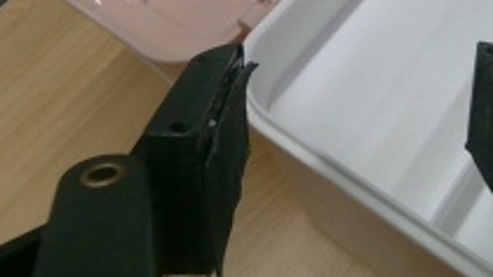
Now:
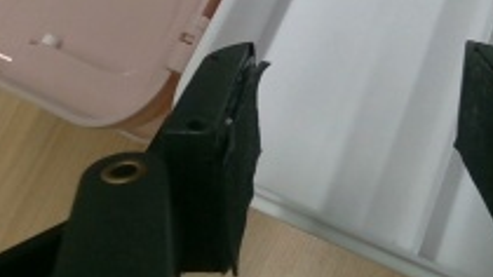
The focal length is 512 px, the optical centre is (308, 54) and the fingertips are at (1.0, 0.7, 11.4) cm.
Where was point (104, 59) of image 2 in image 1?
[180, 21]
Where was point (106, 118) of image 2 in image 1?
[173, 58]
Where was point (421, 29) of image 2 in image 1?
[472, 53]
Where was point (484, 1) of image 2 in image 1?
out of view
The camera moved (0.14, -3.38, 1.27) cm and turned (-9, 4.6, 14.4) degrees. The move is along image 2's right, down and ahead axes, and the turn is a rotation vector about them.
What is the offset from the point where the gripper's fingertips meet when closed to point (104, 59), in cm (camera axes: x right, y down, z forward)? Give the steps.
Same point in image 1: (180, 21)
Lens distortion: small
Corrected for the turn = (180, 21) rotated by (9, -4.6, -14.4) degrees = (118, -22)
Disparity in y = -22 - 59 = -81 px
Pixels from centre = -22 - 54 = -76 px
Depth = (focal length × move down - pixels from centre × move ahead) / disparity = (512 × (-3.38) - (-76) × 1.27) / (-81) = (-1730.56 - (-96.52)) / (-81) = -1634.04 / (-81) = 20.2 cm
Right of the camera = (x - centre x) × depth / focal length = (104 - 308) × 20.2 / 512 = -8.0 cm
Down from the camera = (y - centre y) × depth / focal length = (59 - 54) × 20.2 / 512 = 0.2 cm
From the fingertips = (right, down, depth) - fingertips = (-8.0, 0.2, 20.2) - (1.0, 0.7, 11.4) = (-9.0, -0.5, 8.8) cm
Between the fingers? no
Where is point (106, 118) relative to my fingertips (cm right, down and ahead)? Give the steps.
Same point in image 1: (173, 58)
Lens distortion: small
Corrected for the turn = (173, 58) rotated by (9, -4.6, -14.4) degrees = (123, 17)
Disparity in y = 17 - 118 = -101 px
Pixels from centre = 17 - 54 = -37 px
Depth = (focal length × move down - pixels from centre × move ahead) / disparity = (512 × (-3.38) - (-37) × 1.27) / (-101) = (-1730.56 - (-46.99)) / (-101) = -1683.57 / (-101) = 16.7 cm
Right of the camera = (x - centre x) × depth / focal length = (106 - 308) × 16.7 / 512 = -6.6 cm
Down from the camera = (y - centre y) × depth / focal length = (118 - 54) × 16.7 / 512 = 2.1 cm
From the fingertips = (right, down, depth) - fingertips = (-6.6, 2.1, 16.7) - (1.0, 0.7, 11.4) = (-7.6, 1.4, 5.3) cm
Between the fingers? no
